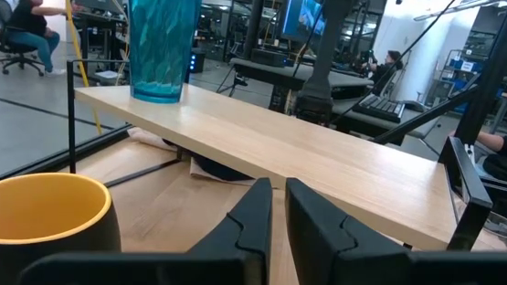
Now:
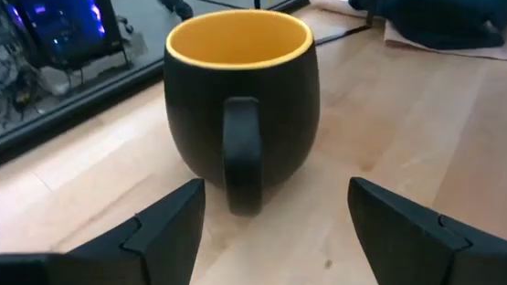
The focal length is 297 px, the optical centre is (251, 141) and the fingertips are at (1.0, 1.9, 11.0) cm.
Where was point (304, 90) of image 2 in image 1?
[104, 245]
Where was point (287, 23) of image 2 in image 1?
[87, 185]
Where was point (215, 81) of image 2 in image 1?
[10, 254]
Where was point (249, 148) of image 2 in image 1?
out of view
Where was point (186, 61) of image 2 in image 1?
out of view
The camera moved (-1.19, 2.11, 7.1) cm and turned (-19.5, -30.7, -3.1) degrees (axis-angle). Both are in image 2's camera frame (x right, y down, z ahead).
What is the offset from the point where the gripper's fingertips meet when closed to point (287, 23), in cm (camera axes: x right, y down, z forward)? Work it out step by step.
In image 1: (87, 185)
Lens distortion: small
Corrected for the turn = (87, 185) rotated by (19.5, 30.7, 3.1) degrees = (262, 78)
Parallax in y = 78 - 23 = 55 px
Pixels from centre = 78 - 141 = -63 px
Depth = (focal length * move down - pixels from centre * move ahead) / parallax = (297 * 2.11 - (-63) * 7.1) / 55 = (626.67 - (-447.3)) / 55 = 1073.97 / 55 = 19.5 cm
Right of the camera = (x - centre x) * depth / focal length = (287 - 251) * 19.5 / 297 = 2.4 cm
Down from the camera = (y - centre y) * depth / focal length = (23 - 141) * 19.5 / 297 = -7.7 cm
Offset = (right, down, depth) - fingertips = (2.4, -7.7, 19.5) - (1.0, 1.9, 11.0) = (1.4, -9.6, 8.5) cm
Would the fingertips close on that exact spot? no
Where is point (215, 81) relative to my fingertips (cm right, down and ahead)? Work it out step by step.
In image 1: (10, 254)
Lens distortion: small
Corrected for the turn = (10, 254) rotated by (19.5, 30.7, 3.1) degrees = (212, 128)
Parallax in y = 128 - 81 = 47 px
Pixels from centre = 128 - 141 = -13 px
Depth = (focal length * move down - pixels from centre * move ahead) / parallax = (297 * 2.11 - (-13) * 7.1) / 47 = (626.67 - (-92.3)) / 47 = 718.97 / 47 = 15.3 cm
Right of the camera = (x - centre x) * depth / focal length = (215 - 251) * 15.3 / 297 = -1.9 cm
Down from the camera = (y - centre y) * depth / focal length = (81 - 141) * 15.3 / 297 = -3.1 cm
Offset = (right, down, depth) - fingertips = (-1.9, -3.1, 15.3) - (1.0, 1.9, 11.0) = (-2.9, -5.0, 4.3) cm
Would the fingertips close on that exact spot? no
